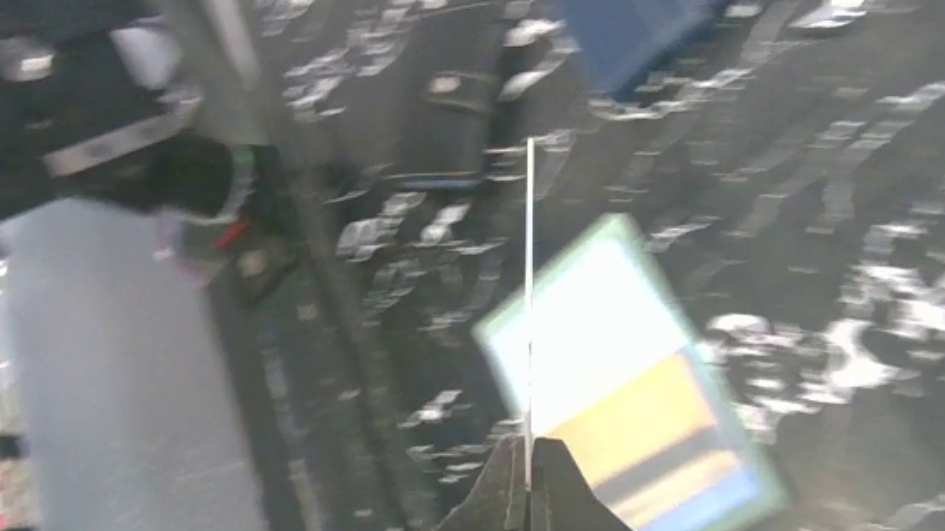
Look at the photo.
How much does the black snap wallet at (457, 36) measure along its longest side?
Approximately 104 mm
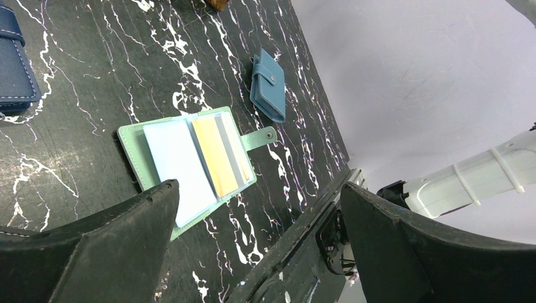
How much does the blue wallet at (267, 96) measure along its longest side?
Approximately 109 mm
